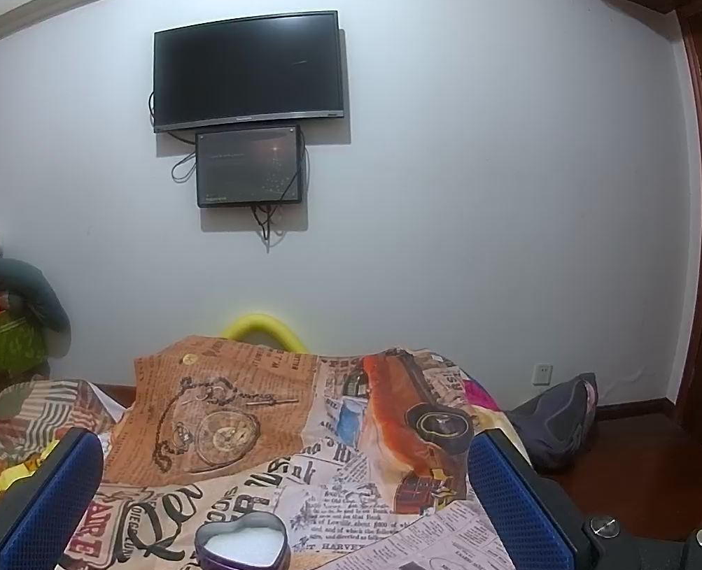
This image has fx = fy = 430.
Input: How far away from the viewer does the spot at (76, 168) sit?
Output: 1.52 m
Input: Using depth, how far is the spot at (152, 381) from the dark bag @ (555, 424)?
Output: 1.37 m
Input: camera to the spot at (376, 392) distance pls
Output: 0.94 m
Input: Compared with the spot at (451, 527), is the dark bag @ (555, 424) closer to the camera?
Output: nope
